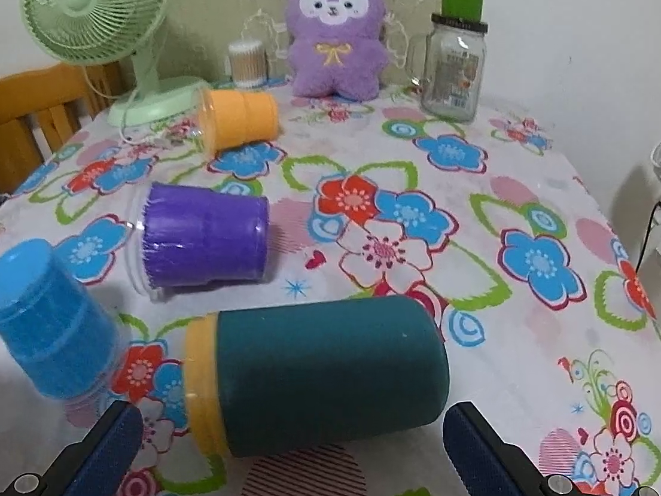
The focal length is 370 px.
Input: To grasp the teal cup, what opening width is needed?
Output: 5.9 cm
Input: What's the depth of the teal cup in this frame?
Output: 13.7 cm
